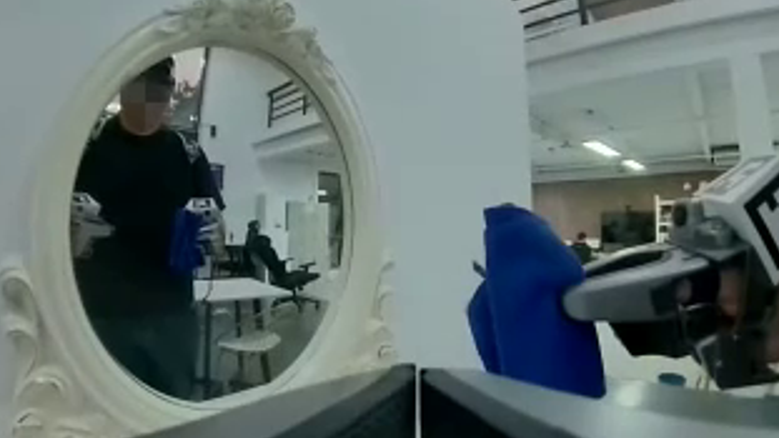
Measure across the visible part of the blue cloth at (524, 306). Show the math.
Real span ≈ 7.0 cm
Opposite edges: (467, 319), (562, 298)
Span in pixels = √((562 − 467)² + (319 − 298)²) = 97 px
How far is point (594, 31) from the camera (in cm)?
287.2
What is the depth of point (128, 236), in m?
0.460
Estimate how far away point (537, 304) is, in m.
0.244
